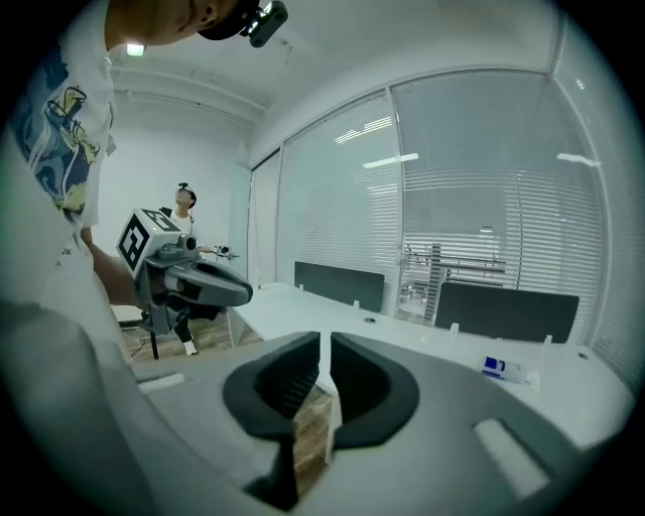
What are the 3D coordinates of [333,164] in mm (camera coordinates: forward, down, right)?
(1088, -717, 78)

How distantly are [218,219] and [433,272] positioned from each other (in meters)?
2.628

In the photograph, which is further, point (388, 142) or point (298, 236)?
point (298, 236)

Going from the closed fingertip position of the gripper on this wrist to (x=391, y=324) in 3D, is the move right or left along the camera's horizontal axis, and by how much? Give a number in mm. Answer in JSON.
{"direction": "right", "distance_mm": 369}

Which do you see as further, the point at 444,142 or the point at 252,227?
the point at 252,227

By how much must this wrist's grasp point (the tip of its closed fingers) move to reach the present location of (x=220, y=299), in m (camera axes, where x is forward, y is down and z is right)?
(0.039, -0.005, -0.106)

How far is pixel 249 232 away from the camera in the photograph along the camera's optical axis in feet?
7.022

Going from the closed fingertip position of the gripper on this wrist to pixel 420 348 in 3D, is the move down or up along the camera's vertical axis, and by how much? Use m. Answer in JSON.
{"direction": "down", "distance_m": 0.324}

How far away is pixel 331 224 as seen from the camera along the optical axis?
3.635ft

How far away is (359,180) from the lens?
3.098 ft

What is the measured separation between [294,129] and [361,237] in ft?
5.002

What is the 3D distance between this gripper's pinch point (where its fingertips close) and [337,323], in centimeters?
72.3

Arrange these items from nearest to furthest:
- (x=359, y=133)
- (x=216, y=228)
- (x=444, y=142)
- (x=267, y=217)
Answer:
(x=444, y=142) < (x=359, y=133) < (x=267, y=217) < (x=216, y=228)

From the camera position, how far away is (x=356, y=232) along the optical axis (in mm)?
971

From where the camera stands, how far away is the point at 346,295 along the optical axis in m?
0.994

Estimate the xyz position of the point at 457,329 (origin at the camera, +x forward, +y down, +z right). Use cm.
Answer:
(54.6, 34.8, 63.9)

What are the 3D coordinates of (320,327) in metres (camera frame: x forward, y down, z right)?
(0.716, 0.353, -0.010)

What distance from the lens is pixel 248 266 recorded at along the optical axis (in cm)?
218.2

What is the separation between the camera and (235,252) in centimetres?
217.4

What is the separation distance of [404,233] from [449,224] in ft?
0.791

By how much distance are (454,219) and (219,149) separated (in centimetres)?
312.8

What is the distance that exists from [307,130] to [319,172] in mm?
599

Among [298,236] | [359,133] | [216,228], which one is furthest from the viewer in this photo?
[216,228]

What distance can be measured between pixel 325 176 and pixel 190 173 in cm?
216.0

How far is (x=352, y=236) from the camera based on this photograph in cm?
99.3

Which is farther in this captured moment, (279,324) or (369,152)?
(369,152)

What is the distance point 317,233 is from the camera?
1193 millimetres
